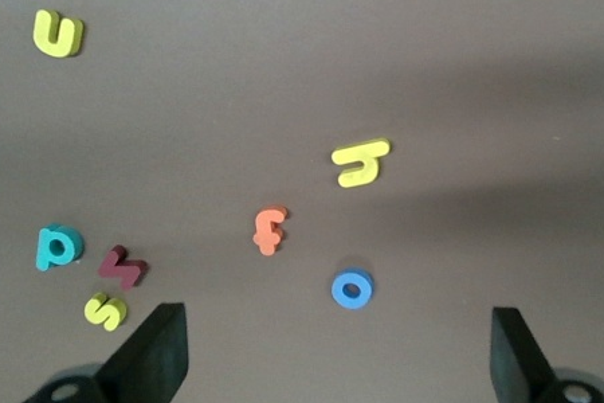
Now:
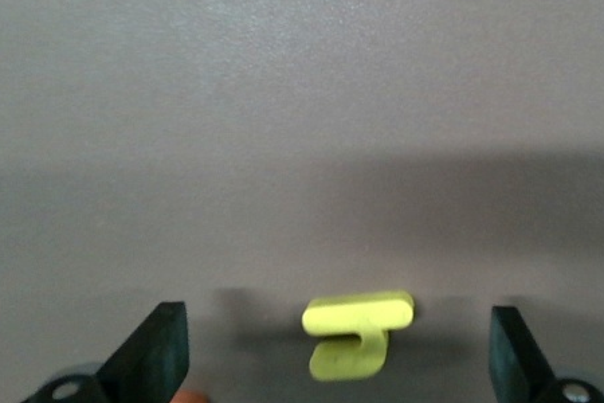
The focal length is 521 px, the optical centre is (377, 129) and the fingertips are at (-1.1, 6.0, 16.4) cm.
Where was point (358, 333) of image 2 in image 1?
[362, 161]
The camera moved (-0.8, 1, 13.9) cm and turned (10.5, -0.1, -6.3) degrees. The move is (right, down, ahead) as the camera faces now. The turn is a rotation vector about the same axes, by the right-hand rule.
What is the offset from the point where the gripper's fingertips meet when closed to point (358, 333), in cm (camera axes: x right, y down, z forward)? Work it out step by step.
Same point in image 1: (362, 161)
Lens distortion: small
Corrected for the turn = (362, 161) rotated by (-10.5, 0.1, 6.3) degrees = (354, 257)
Shift in y = 257 - 333 = -76 px
Pixels from centre = 257 - 129 = 128 px
Depth = (focal length · move down - pixels from centre · move ahead) / shift = (521 · 1 - 128 · 13.9) / (-76) = (521 - 1779.2) / (-76) = -1258.2 / (-76) = 16.6 cm
Right of the camera = (x - centre x) · depth / focal length = (358 - 377) · 16.6 / 521 = -0.6 cm
Down from the camera = (y - centre y) · depth / focal length = (333 - 129) · 16.6 / 521 = 6.5 cm
From the fingertips = (right, down, depth) - fingertips = (-0.6, 6.5, 16.6) - (-1.1, 6.0, 16.4) = (0.5, 0.5, 0.2) cm
Is that point where the fingertips would close? yes
